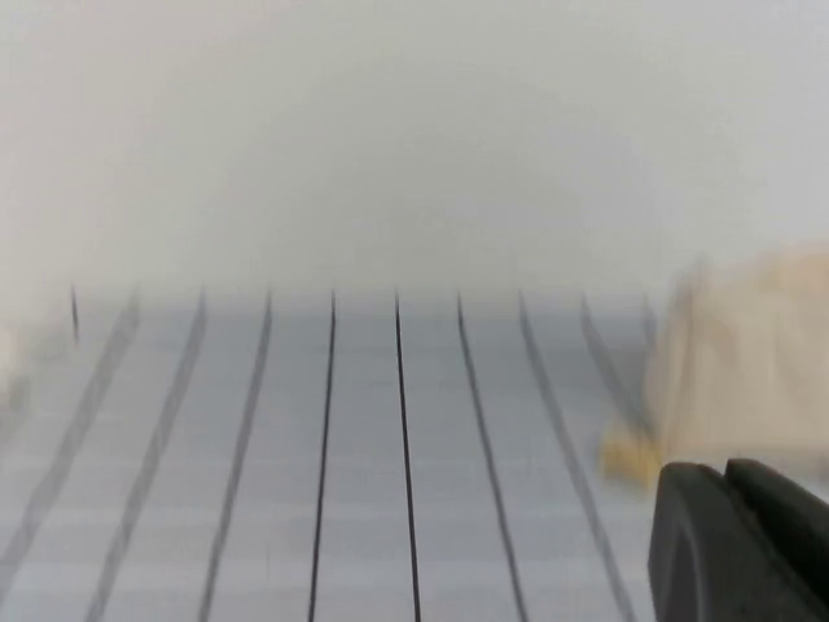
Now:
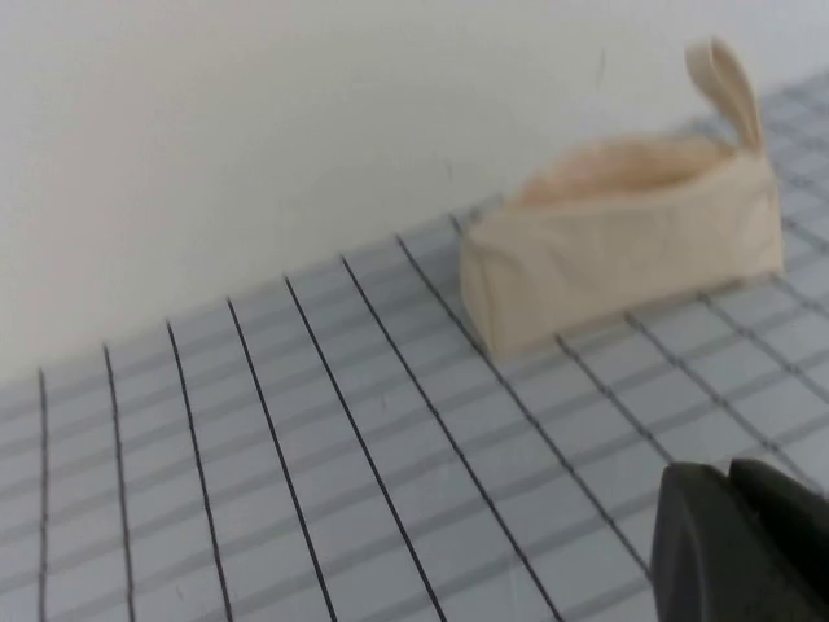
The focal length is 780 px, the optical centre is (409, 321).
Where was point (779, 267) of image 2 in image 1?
out of view
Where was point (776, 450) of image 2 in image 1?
out of view
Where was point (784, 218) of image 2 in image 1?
out of view
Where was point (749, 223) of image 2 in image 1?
out of view
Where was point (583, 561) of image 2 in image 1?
out of view
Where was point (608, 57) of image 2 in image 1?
out of view
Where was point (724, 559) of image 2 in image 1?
on the gripper
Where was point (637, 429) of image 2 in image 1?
hidden
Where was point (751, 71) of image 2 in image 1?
out of view
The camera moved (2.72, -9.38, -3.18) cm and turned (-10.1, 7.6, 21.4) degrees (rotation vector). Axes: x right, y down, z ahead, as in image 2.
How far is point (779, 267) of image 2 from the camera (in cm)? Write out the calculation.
Same point in image 1: out of view, so can't triangulate
Depth by eye ~ 52.0 cm
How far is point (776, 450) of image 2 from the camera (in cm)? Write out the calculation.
Same point in image 1: out of view, so can't triangulate
Depth by eye ~ 42.7 cm
